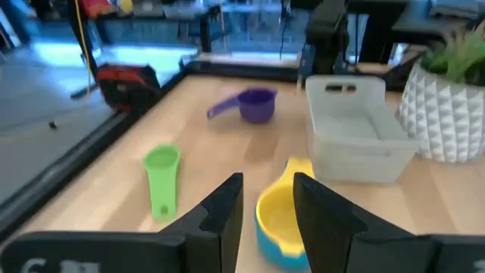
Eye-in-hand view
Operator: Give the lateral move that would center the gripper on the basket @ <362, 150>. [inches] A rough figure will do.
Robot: Around 5 in to the right.
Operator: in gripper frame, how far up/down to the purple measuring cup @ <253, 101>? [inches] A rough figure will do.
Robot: The gripper should go 2 in down.
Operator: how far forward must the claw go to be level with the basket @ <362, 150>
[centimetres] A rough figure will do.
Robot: 19 cm from the fingertips.
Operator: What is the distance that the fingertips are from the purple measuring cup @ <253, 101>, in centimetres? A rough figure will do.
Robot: Distance is 41 cm.
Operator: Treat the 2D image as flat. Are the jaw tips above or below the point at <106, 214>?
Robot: The jaw tips appear above the point at <106, 214> in the 2D image.
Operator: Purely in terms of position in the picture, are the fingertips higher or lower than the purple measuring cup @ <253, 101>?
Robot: The fingertips are lower in the picture.
